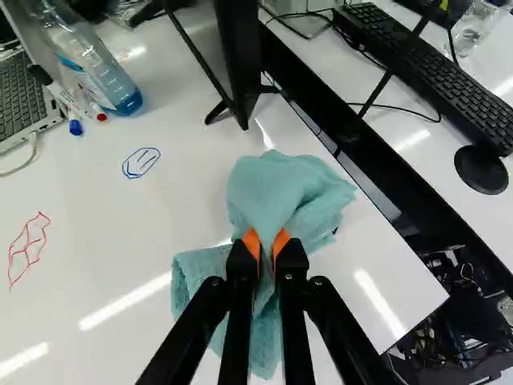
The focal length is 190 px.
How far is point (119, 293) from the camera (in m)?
0.256
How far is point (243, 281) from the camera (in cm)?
12.2
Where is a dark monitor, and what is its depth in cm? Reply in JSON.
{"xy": [218, 30], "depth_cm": 18.0}
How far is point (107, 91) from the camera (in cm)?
30.7
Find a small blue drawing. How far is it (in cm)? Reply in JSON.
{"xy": [141, 160], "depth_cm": 32.8}
